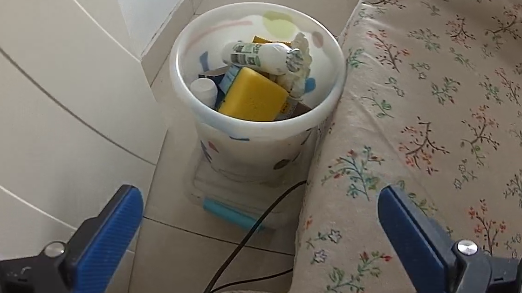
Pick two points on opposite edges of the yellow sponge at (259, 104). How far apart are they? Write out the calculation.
Actual size ≈ 6.2 cm
Endpoints: (230, 88), (278, 115)
Size in the image = √((278 − 230)² + (115 − 88)²) = 55 px
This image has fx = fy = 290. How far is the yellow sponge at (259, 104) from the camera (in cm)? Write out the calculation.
Distance = focal length × actual size ÷ size in the image = 290 × 6.2 ÷ 55 = 32.7 cm
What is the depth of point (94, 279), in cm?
6.2
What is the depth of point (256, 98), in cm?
31.0
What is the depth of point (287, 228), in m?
0.48
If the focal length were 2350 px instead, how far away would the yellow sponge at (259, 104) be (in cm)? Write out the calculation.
Distance = focal length × actual size ÷ size in the image = 2350 × 6.2 ÷ 55 = 264.9 cm
